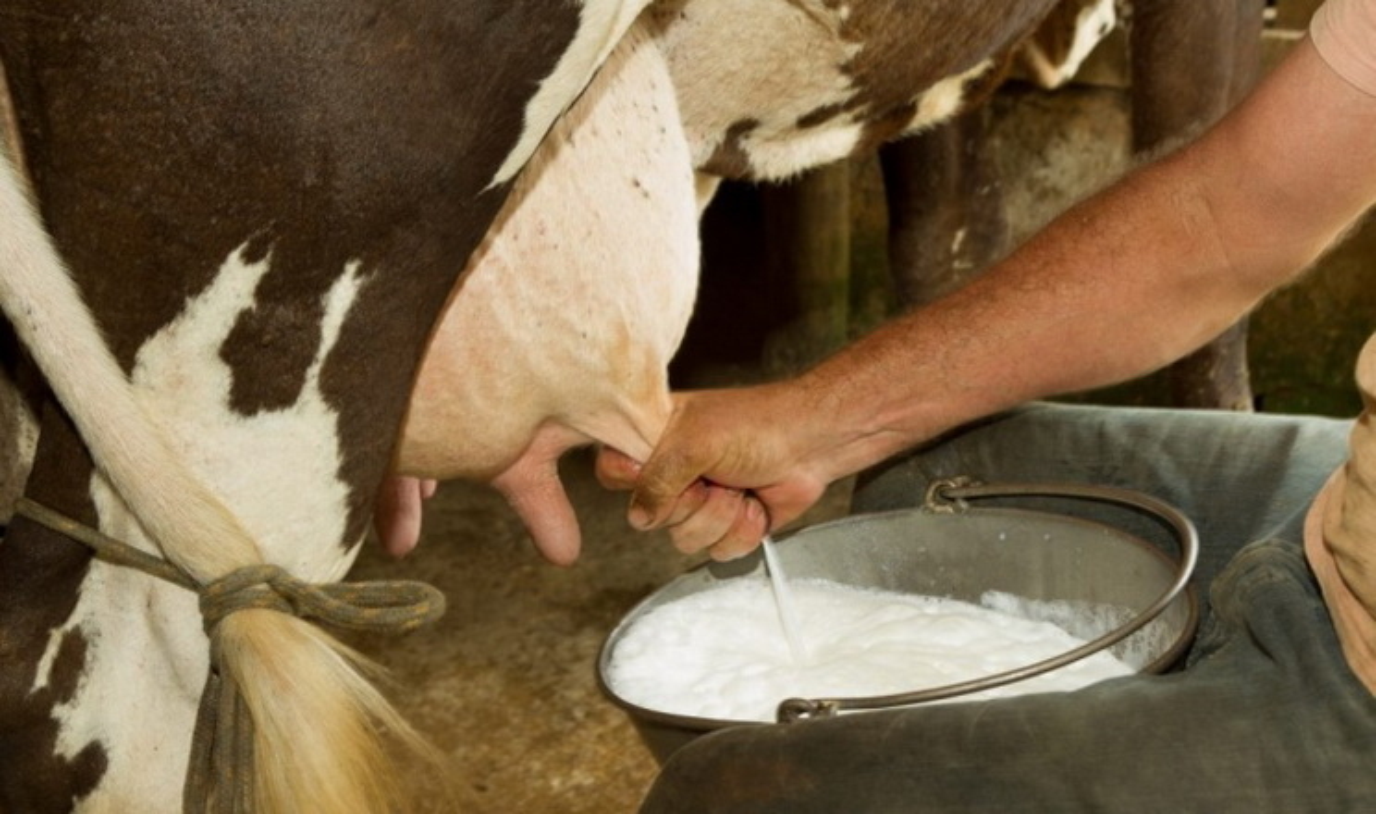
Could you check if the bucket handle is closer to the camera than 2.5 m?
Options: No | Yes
Yes

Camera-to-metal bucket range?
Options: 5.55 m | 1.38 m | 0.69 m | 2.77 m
1.38 m

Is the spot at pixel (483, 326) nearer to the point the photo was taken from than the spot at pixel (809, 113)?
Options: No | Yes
Yes

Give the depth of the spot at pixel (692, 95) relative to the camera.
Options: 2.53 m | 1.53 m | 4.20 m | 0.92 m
1.53 m

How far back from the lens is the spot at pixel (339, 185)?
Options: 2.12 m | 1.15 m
1.15 m

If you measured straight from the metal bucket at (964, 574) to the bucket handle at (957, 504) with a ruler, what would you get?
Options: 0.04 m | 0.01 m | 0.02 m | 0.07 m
0.04 m

